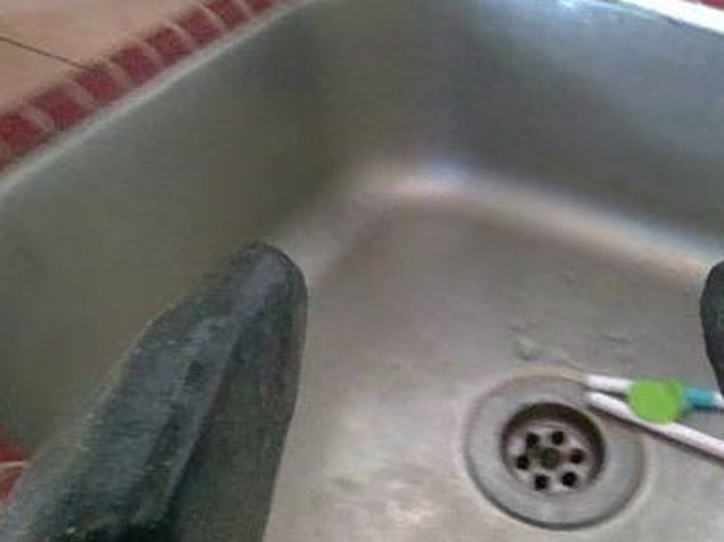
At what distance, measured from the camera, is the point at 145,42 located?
1.073 ft

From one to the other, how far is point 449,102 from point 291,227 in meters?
0.11

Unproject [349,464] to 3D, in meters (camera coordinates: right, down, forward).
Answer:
(-0.005, 0.088, 0.351)

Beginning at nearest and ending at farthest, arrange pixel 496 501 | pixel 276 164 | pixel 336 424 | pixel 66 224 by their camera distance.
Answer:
pixel 66 224 → pixel 496 501 → pixel 336 424 → pixel 276 164

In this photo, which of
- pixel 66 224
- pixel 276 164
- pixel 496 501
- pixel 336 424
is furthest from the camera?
pixel 276 164

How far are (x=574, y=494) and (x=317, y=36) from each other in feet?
0.85

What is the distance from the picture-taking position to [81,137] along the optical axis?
0.30 meters

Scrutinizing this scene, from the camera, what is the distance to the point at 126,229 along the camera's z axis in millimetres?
332

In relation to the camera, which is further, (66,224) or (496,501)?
(496,501)

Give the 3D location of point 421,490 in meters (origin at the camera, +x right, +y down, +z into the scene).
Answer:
(0.027, 0.098, 0.339)

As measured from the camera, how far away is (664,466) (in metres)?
0.33

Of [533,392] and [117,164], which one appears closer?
[117,164]

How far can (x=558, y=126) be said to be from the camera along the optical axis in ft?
1.31

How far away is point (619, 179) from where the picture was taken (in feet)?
1.31

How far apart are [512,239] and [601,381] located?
106 millimetres

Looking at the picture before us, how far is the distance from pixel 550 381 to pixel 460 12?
198 millimetres

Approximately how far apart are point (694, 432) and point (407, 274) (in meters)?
0.17

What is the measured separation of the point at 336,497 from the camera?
0.34 metres

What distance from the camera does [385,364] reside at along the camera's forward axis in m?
0.39

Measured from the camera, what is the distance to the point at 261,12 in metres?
0.36

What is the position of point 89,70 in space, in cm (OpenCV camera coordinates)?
(-11.0, -8.2, 31.3)

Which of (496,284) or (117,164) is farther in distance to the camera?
(496,284)

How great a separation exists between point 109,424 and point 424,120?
384 mm
